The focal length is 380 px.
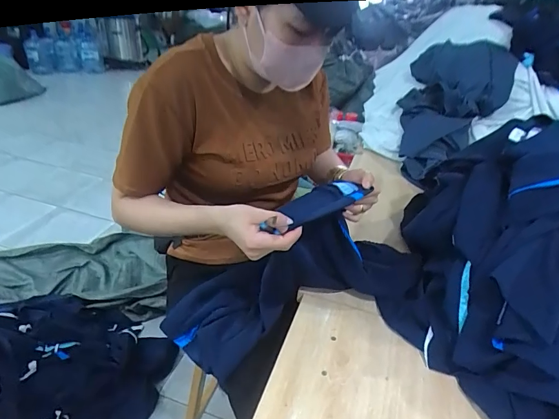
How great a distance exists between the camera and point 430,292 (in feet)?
2.05

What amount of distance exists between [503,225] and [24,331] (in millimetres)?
1453

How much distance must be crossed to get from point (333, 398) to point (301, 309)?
0.16m

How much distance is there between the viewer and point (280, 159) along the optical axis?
69.8cm

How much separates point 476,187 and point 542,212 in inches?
4.61

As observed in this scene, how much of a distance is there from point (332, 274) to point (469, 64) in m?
0.91

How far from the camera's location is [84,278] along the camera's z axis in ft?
5.57

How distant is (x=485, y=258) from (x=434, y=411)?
0.23 m

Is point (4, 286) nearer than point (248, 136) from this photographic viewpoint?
No

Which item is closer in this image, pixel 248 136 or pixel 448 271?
pixel 448 271

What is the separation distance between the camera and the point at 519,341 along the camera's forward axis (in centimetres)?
50.3

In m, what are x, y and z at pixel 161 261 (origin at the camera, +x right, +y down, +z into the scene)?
(-0.503, 0.221, 1.634)

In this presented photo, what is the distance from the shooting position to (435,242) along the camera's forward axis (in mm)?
659

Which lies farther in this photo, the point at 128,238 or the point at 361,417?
the point at 128,238

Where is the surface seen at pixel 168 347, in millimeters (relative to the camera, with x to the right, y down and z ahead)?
(-402, 503, 1398)

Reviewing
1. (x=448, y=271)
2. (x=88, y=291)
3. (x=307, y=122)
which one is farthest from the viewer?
(x=88, y=291)

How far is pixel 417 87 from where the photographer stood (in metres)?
1.21

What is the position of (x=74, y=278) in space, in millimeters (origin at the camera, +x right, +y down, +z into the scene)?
(-852, 286, 1601)

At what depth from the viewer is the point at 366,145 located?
1190 millimetres

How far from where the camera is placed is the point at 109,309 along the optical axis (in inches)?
58.52

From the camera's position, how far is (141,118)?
2.093 ft

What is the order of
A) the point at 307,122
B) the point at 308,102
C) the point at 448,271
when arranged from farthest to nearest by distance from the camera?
the point at 307,122
the point at 308,102
the point at 448,271

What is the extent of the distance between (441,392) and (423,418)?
51 mm
